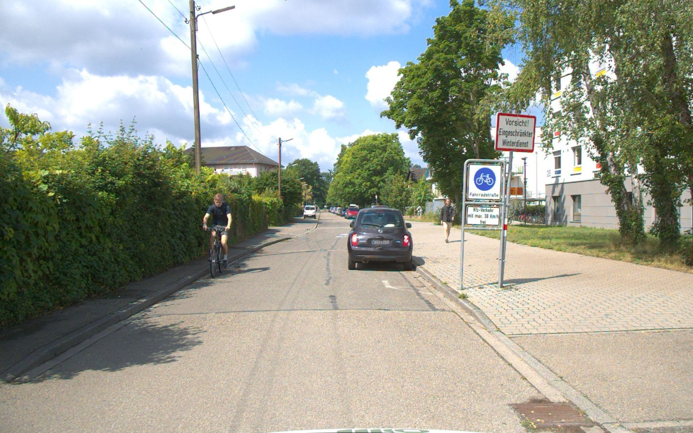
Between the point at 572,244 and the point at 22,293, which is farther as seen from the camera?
the point at 572,244

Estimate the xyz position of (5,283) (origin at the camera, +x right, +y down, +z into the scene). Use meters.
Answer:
(-4.13, 0.80, 6.95)

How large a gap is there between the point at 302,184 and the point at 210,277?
1880 inches

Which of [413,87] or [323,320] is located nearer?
[323,320]

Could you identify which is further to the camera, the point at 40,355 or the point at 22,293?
the point at 22,293

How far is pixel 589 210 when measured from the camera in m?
38.5

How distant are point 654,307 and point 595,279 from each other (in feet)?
8.19

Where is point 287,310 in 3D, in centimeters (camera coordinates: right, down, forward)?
(-95, 135, 844)

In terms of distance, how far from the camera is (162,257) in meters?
13.7

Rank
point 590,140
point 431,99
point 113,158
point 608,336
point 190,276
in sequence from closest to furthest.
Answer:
point 608,336
point 113,158
point 190,276
point 590,140
point 431,99

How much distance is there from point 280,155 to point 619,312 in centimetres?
4848

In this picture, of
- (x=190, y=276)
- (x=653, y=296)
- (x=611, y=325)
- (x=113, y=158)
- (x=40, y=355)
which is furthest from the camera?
(x=190, y=276)

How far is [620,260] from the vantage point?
13.6 meters

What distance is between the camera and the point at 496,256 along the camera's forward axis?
15955mm

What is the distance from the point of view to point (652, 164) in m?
14.9

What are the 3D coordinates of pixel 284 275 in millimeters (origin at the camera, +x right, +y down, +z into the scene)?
(-1539, 1358, 13252)

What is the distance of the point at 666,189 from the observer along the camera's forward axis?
15083 mm

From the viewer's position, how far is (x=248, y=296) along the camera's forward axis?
10237mm

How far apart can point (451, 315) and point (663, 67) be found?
25.6 feet

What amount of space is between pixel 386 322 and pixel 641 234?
1264 cm

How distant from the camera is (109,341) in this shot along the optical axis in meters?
6.82

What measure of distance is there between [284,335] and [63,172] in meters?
3.99

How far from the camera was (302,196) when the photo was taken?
208 feet
